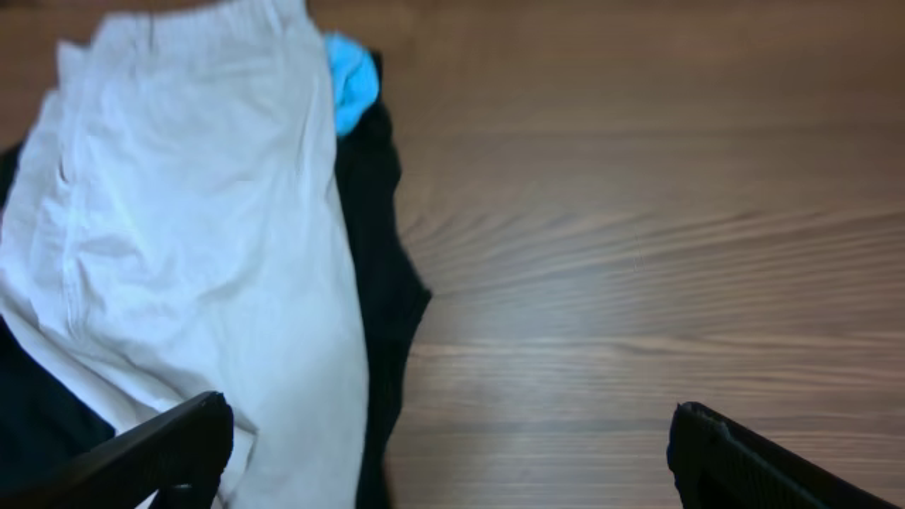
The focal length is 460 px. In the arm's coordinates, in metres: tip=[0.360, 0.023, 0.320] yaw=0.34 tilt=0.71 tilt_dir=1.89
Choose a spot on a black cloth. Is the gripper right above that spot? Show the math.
Black cloth: at (51, 429)
Going straight down, the gripper lands at: (448, 386)
Gap right in the picture ≈ -0.325 m
Gap up in the picture ≈ -0.035 m
Picture right, in the arm's axes = (cos(yaw), sin(yaw)) = (cos(0.34), sin(0.34)) = (0.943, 0.333)
Picture up, in the arm's axes = (-sin(yaw), cos(yaw)) = (-0.333, 0.943)
Move = gap right × picture right + gap up × picture up = -0.325 × (0.943, 0.333) + (-0.035) × (-0.333, 0.943) = (-0.295, -0.141) m
Goal = tip + move = (0.360, 0.023) + (-0.295, -0.141) = (0.065, -0.118) m
Length of the move = √((-0.295)² + (-0.141)²) = 0.327 m
Lined up (within 0.02 m)? 0.327 ≥ 0.02, so no
